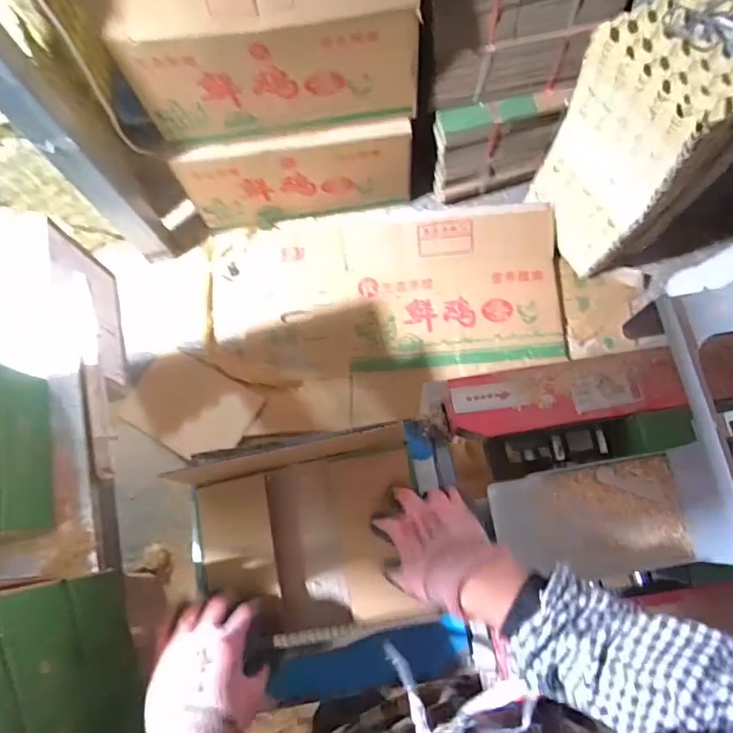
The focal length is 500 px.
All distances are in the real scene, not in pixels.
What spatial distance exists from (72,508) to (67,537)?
1.31 inches

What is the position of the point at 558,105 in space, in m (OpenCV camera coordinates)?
(0.509, -0.682, 1.330)

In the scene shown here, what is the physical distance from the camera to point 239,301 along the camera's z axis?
154.8 centimetres

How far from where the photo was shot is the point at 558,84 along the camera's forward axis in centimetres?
129.7

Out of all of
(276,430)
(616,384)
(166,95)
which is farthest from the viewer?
(276,430)

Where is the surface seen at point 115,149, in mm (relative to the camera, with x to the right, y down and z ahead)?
(-782, -678, 1684)

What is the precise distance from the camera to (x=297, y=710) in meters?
1.197

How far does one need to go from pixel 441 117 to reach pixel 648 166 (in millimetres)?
544

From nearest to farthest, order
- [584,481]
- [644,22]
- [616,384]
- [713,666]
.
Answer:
[713,666] → [584,481] → [616,384] → [644,22]

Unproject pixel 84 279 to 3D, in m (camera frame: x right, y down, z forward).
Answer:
(-0.382, -0.116, 0.724)

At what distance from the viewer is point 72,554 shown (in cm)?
60.5

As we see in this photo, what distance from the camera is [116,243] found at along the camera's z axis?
5.213 ft

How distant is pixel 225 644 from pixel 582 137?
4.073 feet

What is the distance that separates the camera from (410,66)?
3.859ft

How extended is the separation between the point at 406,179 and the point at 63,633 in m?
1.352

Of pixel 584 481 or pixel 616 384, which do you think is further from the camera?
pixel 616 384

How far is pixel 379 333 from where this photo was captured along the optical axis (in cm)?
144.7

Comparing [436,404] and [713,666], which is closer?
[713,666]

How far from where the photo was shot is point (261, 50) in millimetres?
1063

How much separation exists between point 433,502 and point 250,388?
3.315 feet

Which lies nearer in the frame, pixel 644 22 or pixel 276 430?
pixel 644 22

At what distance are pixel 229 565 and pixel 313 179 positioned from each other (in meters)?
1.148

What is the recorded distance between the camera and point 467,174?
1.538m
